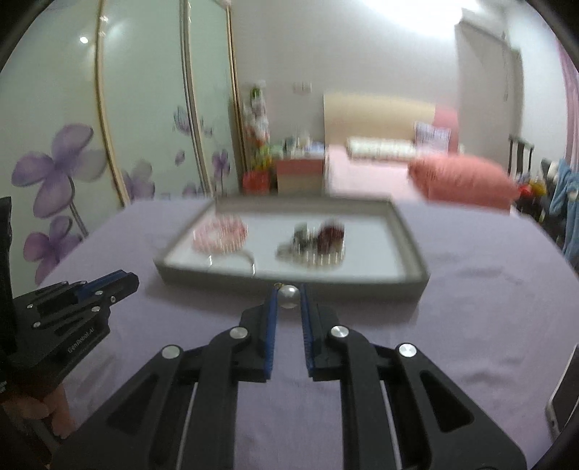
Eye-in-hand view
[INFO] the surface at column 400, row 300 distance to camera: 8.3in
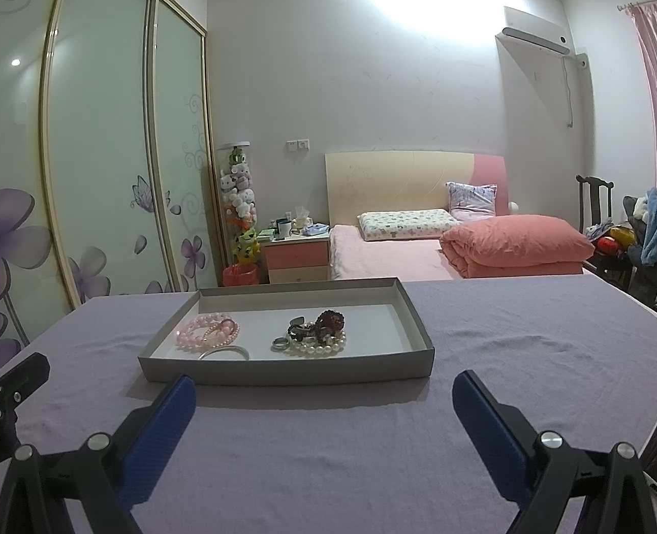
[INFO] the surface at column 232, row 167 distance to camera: 80.4in
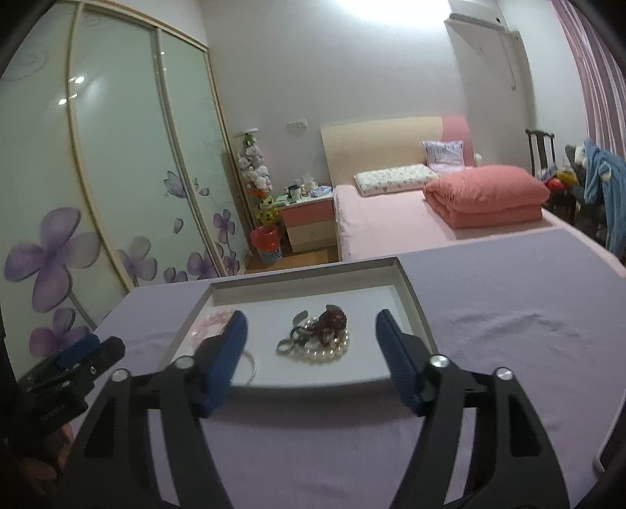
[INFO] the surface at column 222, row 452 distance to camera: 6.3in
